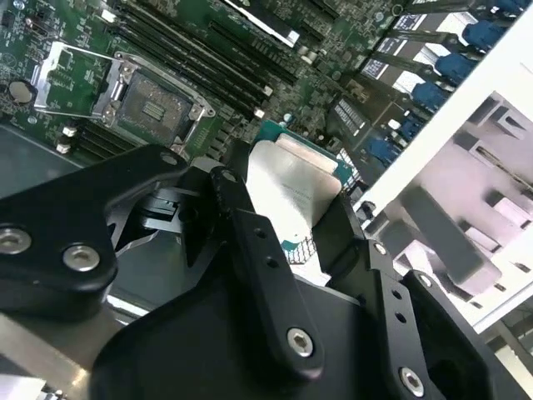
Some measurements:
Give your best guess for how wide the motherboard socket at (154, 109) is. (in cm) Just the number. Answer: 7.5
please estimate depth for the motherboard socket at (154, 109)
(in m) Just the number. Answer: 0.320
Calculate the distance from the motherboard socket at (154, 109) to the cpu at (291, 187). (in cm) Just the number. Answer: 23.0
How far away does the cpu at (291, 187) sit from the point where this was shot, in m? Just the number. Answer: 0.141
